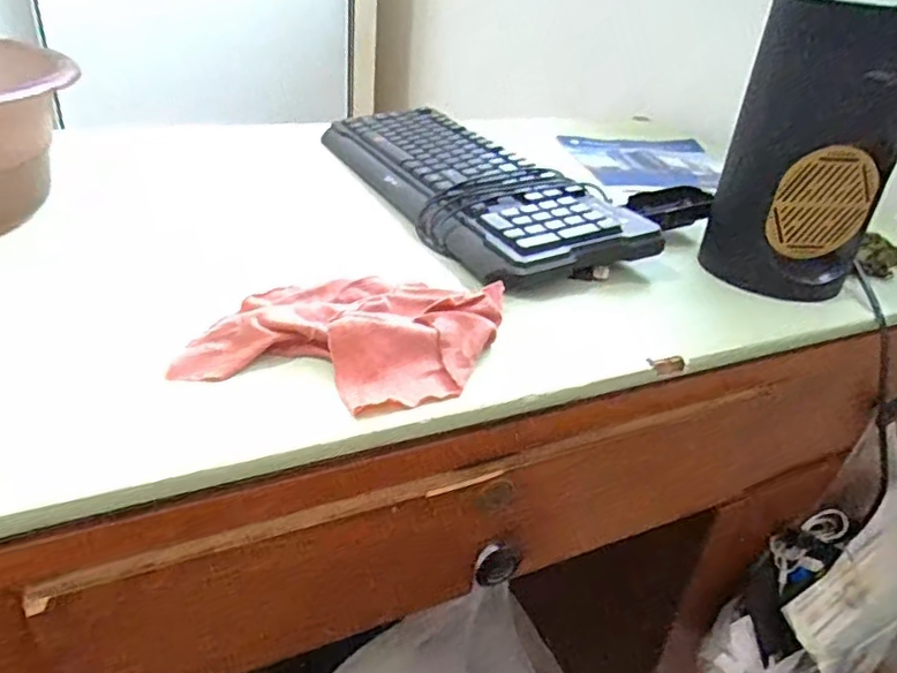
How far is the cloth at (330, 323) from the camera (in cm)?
42.0
